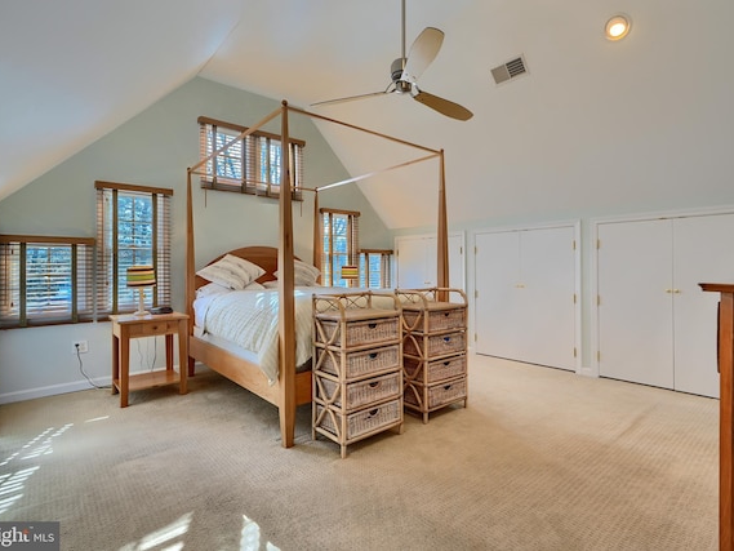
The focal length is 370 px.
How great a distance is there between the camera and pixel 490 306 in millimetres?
4980

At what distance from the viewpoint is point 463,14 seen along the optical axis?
306 cm

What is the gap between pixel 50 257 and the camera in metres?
3.56

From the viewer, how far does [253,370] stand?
281cm

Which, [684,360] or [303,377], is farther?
[684,360]

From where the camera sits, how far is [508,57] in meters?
3.18

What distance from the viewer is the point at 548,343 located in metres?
4.38

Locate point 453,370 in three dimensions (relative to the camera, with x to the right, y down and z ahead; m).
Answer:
(0.71, 0.78, 3.03)

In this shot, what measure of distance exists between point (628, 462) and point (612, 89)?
279cm

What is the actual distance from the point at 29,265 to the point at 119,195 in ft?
3.20

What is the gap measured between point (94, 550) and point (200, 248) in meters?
3.27

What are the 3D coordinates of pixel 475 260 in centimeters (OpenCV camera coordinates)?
(151, -21, 513)

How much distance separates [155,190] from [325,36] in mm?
2336

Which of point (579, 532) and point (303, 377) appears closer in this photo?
point (579, 532)

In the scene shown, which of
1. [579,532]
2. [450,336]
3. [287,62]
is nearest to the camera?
[579,532]

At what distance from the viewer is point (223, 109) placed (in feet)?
14.9

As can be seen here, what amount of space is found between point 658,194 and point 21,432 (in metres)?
5.64

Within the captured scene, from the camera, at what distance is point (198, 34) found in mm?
2565

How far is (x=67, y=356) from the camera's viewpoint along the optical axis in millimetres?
3673

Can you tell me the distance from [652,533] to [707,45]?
305 cm

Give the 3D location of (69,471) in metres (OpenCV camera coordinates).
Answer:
(-1.70, 1.12, 2.21)

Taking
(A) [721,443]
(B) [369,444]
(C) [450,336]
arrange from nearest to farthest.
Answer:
1. (A) [721,443]
2. (B) [369,444]
3. (C) [450,336]

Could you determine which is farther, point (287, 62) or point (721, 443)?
point (287, 62)
